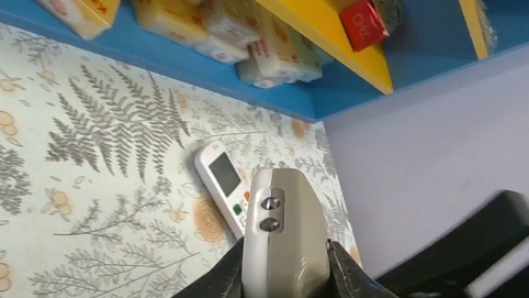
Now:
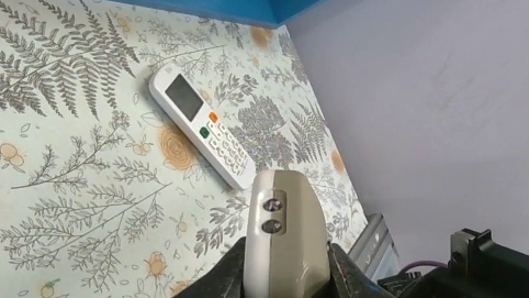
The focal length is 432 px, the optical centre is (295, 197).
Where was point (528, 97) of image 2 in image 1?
out of view
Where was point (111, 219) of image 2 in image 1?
[136, 279]
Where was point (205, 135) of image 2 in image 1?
[238, 212]
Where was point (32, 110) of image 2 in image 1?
[89, 165]
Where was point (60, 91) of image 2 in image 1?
[117, 152]
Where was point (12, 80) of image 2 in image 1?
[78, 136]
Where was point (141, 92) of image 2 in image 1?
[186, 163]
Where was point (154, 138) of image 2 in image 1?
[190, 207]
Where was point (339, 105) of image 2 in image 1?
[363, 201]
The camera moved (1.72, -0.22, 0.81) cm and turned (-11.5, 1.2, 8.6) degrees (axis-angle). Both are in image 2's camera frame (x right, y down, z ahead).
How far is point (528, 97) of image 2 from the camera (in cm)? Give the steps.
Same point in image 1: out of view, so can't triangulate
Depth by eye ~ 64.6 cm
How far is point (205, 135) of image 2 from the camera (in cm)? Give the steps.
Same point in image 1: (238, 212)
Lens distortion: small
Without the rotation = (238, 212) rotated by (11.5, -1.2, -8.6) degrees = (224, 134)
Shift in x = 224 - 205 = 19 px
Pixels from centre = 224 - 295 = -71 px
Depth = (focal length * move right - pixels from centre * move ahead) / shift = (432 * 1.72 - (-71) * 0.81) / 19 = (743.04 - (-57.51)) / 19 = 800.55 / 19 = 42.1 cm
